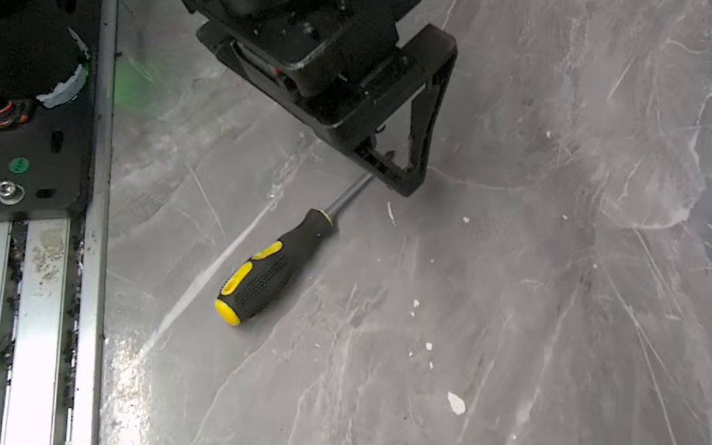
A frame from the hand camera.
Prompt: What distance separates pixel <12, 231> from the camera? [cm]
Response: About 33.3 cm.

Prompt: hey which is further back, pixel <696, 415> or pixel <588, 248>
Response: Probably pixel <588, 248>.

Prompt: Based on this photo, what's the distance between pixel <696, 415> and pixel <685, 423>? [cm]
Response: About 0.9 cm.

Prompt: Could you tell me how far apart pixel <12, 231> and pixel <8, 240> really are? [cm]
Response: 0.6 cm

